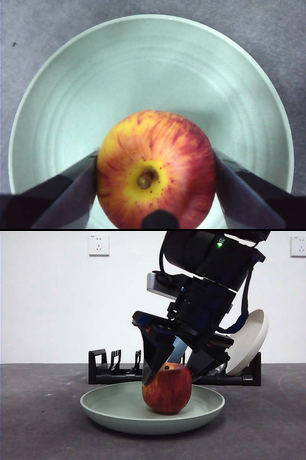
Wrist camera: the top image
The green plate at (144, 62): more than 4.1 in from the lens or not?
yes
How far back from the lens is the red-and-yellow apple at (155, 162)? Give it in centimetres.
~10.5 cm
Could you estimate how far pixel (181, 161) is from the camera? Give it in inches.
~4.1 in
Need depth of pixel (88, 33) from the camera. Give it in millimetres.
~169 mm
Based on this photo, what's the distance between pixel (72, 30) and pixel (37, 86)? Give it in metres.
~0.065 m
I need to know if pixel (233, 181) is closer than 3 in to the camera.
no
